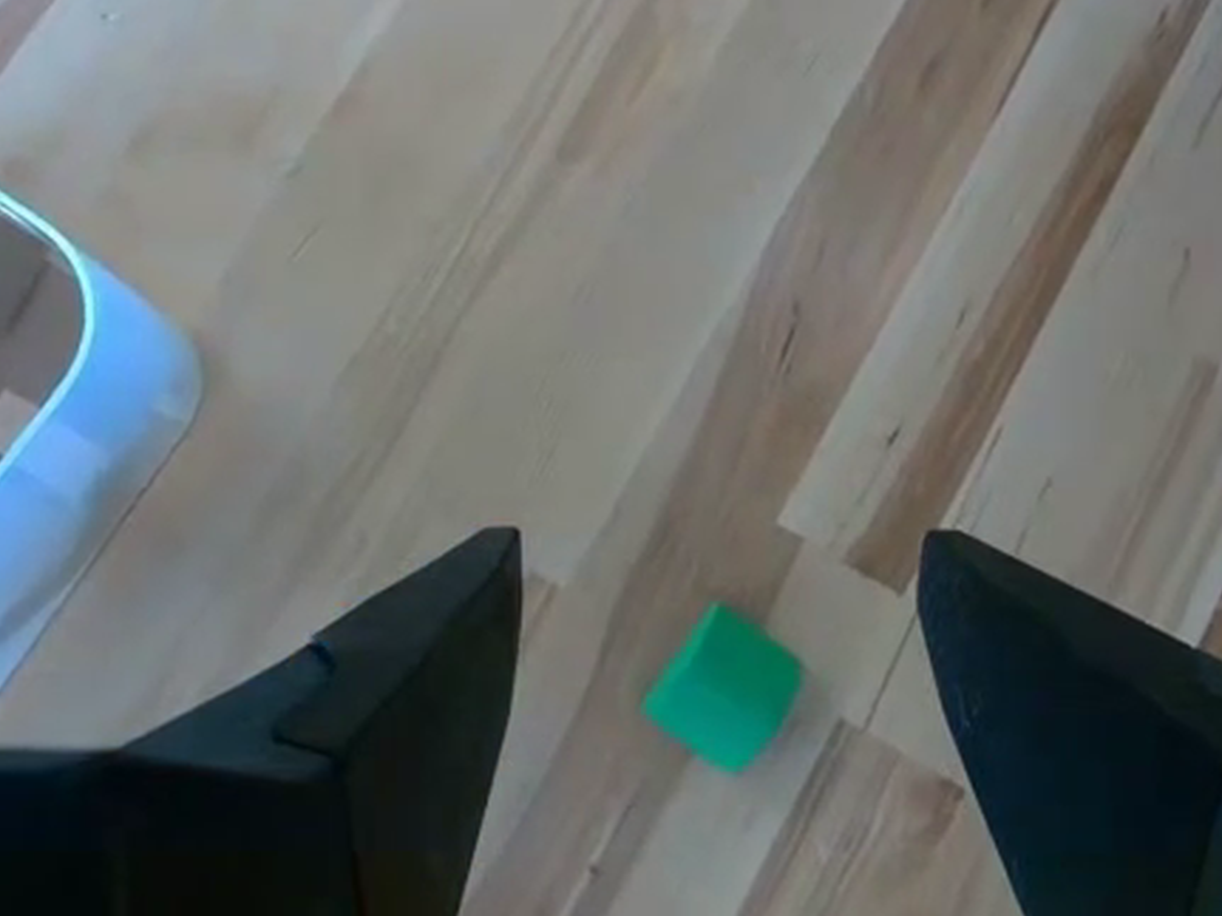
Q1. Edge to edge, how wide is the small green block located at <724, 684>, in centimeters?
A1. About 3.5 cm across.

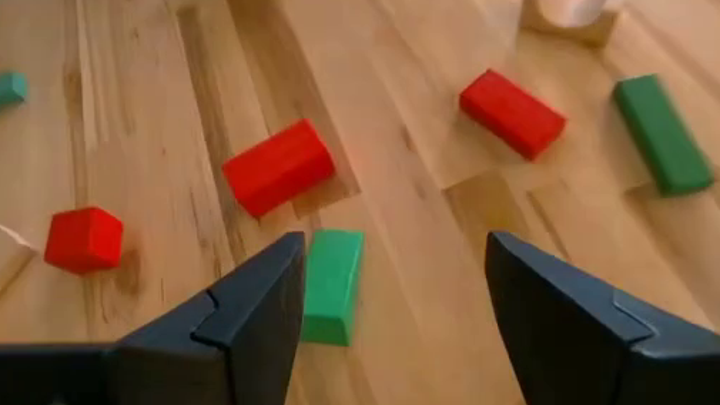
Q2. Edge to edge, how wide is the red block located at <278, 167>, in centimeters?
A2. About 3.9 cm across.

